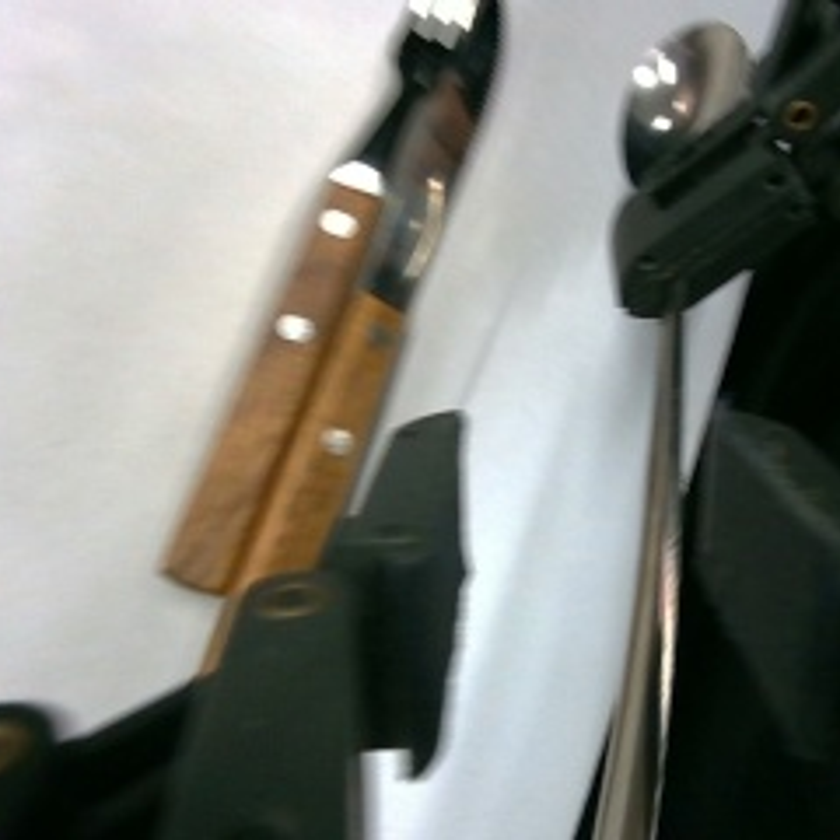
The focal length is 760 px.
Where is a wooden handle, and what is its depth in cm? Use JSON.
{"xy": [201, 558], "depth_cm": 16.3}
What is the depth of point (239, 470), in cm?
16.7
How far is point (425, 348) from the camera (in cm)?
19.5
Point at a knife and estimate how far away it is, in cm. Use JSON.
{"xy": [439, 50], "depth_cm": 21.1}
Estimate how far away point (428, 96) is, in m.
0.205
